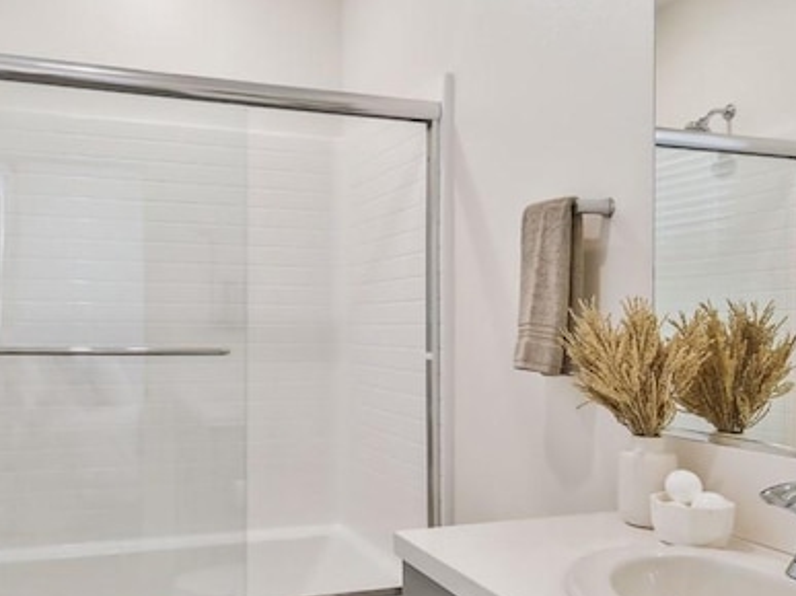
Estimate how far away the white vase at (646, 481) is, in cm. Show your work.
Endpoints: (661, 437), (625, 522)
True size ≈ 17.1 cm
Apparent size = sqrt((661 - 625)^2 + (522 - 437)^2) = 92 px
Focal length ≈ 720 px
Depth = focal length * true size / apparent size = 720 * 17.1 / 92 = 133.8 cm
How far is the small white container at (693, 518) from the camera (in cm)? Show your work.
Endpoints: (651, 518), (735, 518)
True size ≈ 13.7 cm
Apparent size = 735 - 651 = 84 px
Depth = focal length * true size / apparent size = 720 * 13.7 / 84 = 117.4 cm
